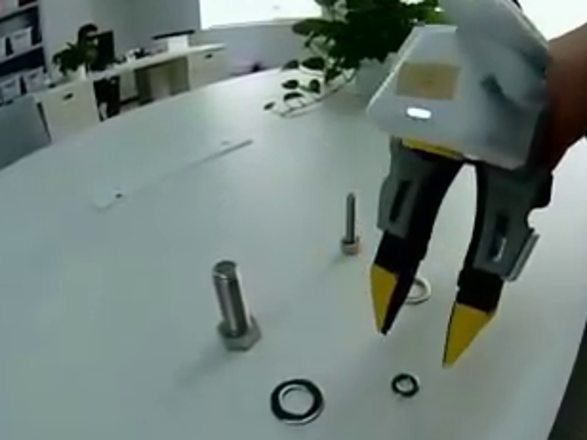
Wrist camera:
Operator: Say how much deeper pixel column 176, row 282 sits than pixel column 542, row 145. Report lengths in inches.
Robot: roughly 7.2 inches
Operator: Out of pixel column 269, row 370 and pixel column 254, row 46, which is closer in?
Robot: pixel column 269, row 370
Operator: What is the distance between the camera and pixel column 4, row 326? Report lengths in inches.
Robot: roughly 12.7 inches
Operator: What distance is pixel column 193, row 383 from the camera at? Report lengths in inches.
Robot: roughly 10.1 inches
Operator: Measure pixel column 176, row 282 to pixel column 269, row 370, straight line. Report lengths in inches.
Robot: roughly 5.6 inches
Operator: Checking: how far is pixel column 401, row 4 from my camera right now? Report lengths in inches.
Robot: roughly 32.0 inches
Operator: Calculate the distance from pixel column 254, row 46 to pixel column 542, row 145. Report lengths in inches.
Robot: roughly 143.7 inches
